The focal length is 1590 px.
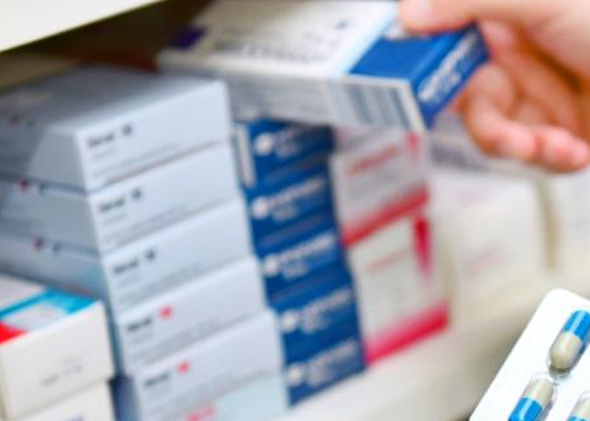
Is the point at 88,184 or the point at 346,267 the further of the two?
the point at 346,267

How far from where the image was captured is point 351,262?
3.22 ft

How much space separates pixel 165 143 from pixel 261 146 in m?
0.07

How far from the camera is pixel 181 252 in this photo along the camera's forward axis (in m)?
0.88

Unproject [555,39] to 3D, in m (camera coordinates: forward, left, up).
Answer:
(0.98, -0.16, 0.11)

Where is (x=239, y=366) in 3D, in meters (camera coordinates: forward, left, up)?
(0.91, 0.03, -0.09)

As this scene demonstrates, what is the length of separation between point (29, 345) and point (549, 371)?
271mm

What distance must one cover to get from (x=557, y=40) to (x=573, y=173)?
0.09 metres

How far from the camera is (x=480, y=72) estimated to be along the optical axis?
1.01 meters

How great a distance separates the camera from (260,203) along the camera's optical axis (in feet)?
3.00

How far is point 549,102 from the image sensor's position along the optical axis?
103 cm

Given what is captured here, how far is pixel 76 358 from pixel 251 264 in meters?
0.13

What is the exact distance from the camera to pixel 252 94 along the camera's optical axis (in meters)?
0.91

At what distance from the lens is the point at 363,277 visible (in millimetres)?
988

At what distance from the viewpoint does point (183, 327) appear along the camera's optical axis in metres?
0.88

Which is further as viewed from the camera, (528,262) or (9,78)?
(528,262)

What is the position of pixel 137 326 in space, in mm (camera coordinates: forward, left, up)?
(858, 85, -62)

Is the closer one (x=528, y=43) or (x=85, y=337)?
(x=85, y=337)

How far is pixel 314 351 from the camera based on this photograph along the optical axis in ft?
3.14

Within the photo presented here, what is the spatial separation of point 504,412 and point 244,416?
29cm

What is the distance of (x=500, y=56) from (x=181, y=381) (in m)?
0.31
